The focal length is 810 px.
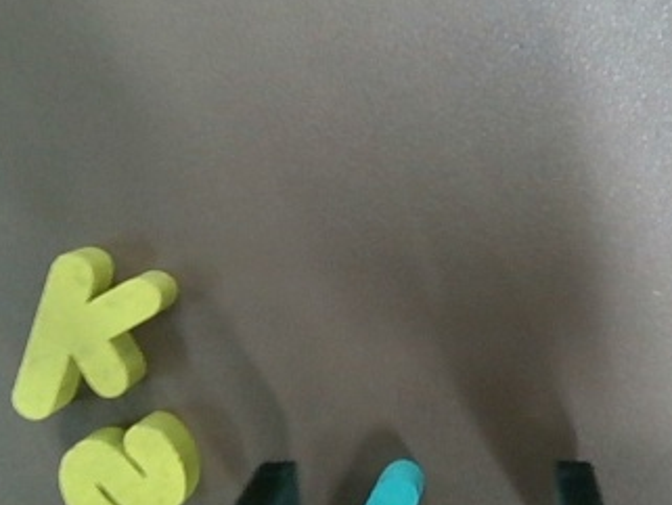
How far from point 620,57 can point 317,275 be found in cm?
7.0

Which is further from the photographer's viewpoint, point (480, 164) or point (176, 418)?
point (176, 418)

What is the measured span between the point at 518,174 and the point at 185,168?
0.06 m

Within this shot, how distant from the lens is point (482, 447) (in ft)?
0.52

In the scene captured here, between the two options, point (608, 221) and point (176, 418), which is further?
point (176, 418)

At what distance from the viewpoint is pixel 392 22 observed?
0.15 m

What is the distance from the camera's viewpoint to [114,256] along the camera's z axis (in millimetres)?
167

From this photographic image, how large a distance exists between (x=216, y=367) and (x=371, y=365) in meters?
0.03

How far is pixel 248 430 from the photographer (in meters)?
0.17

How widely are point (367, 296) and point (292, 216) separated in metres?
0.02

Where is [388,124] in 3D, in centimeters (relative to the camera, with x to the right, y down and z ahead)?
(1.0, -2.4, 15.1)

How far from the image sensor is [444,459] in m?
0.16

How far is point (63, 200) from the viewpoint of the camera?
6.56 inches

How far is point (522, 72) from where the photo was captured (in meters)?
0.14

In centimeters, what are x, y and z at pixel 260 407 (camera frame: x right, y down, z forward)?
(-1.4, 3.0, 16.6)

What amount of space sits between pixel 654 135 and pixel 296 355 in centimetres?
8.0

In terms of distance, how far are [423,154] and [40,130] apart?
7.4 cm

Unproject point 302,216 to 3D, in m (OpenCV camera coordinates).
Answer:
(-0.006, -0.007, 0.158)

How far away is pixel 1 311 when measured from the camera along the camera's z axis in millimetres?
173

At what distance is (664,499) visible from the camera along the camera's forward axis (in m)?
0.15
